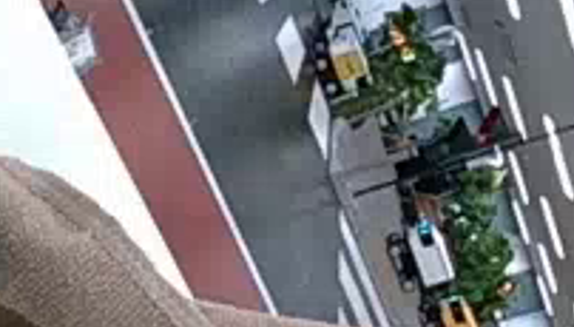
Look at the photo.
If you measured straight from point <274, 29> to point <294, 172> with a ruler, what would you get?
~2.10 meters
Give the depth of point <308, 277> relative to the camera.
~4.39 meters
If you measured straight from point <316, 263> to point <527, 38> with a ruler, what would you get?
~4.88 meters
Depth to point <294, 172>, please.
~5.19 meters
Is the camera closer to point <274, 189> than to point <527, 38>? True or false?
true
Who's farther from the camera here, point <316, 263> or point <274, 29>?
point <274, 29>
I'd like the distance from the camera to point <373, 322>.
~6.25 meters
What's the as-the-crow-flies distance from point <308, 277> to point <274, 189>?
~0.66 meters
